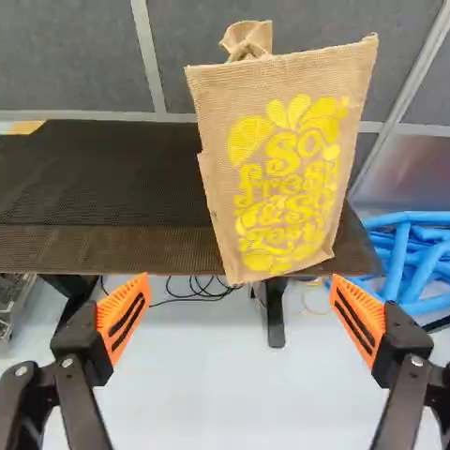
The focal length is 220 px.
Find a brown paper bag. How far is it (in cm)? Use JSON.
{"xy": [280, 114], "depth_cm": 24.8}
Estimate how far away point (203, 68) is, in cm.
21.3
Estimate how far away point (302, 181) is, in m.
0.306
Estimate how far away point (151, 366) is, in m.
0.879
